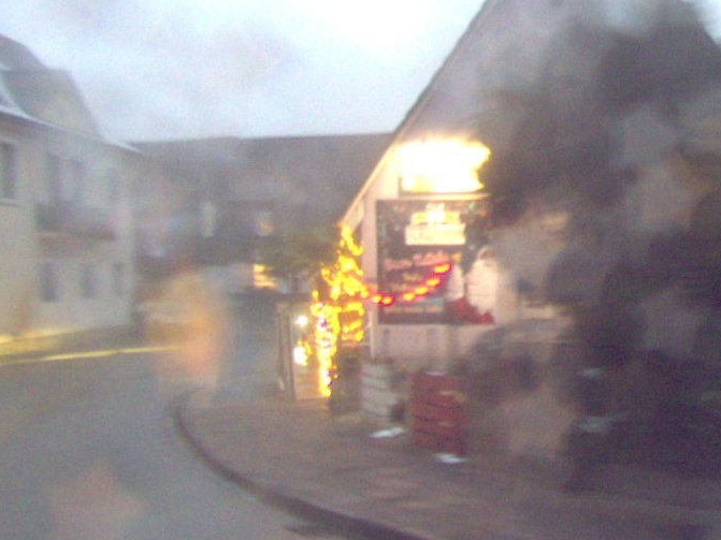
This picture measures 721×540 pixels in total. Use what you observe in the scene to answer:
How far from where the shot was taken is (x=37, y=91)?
121ft

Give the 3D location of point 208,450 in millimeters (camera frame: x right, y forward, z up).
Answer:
(-1604, 12446, -1942)

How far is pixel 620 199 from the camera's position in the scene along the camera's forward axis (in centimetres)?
755

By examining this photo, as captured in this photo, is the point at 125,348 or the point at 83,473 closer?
the point at 83,473

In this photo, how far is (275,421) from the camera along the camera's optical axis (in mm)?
14410

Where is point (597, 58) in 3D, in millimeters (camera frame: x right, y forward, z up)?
(1689, 7524, 1474)

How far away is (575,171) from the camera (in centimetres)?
755

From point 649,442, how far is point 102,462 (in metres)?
6.03

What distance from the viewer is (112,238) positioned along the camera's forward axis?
39.5 metres

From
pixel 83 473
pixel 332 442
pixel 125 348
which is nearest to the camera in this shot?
pixel 83 473

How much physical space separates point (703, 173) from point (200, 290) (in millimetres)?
45574

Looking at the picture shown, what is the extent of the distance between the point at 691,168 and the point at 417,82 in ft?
34.4

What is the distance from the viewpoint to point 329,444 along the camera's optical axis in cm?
1199

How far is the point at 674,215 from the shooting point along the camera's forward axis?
23.4 ft

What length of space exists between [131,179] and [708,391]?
38.3m

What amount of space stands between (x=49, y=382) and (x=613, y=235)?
18.4 m

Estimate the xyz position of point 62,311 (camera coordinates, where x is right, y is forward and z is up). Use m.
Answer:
(-9.30, 37.57, -1.35)

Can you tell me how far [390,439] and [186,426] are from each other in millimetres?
4013

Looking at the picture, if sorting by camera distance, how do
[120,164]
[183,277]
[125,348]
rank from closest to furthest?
[125,348] < [120,164] < [183,277]

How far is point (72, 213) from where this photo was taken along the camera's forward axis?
3635 cm

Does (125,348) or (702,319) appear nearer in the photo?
(702,319)

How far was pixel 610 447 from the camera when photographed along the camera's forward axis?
8.47m

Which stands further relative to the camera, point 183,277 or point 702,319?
point 183,277
